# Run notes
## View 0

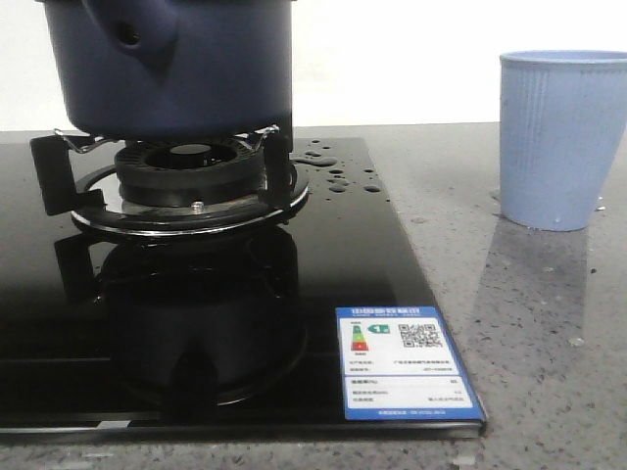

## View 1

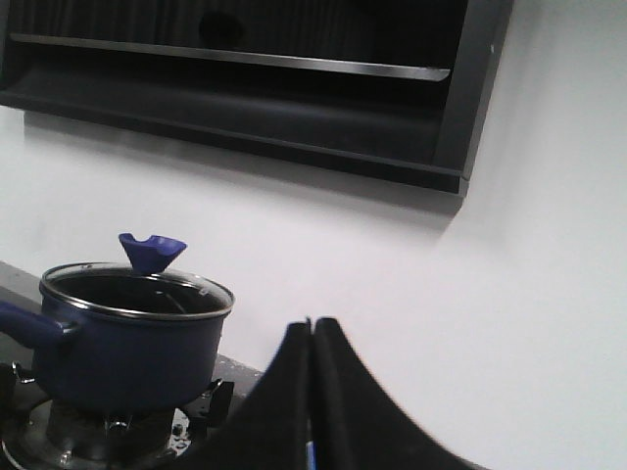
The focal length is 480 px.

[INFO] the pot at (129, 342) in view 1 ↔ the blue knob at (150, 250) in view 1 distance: 3.4 in
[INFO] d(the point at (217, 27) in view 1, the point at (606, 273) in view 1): 23.3 in
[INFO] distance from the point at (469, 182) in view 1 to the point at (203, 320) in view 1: 13.2 in
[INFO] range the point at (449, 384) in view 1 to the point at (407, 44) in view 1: 16.0 in
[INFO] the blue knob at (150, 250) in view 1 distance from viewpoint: 17.0 in
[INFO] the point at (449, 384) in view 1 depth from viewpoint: 23.0 in
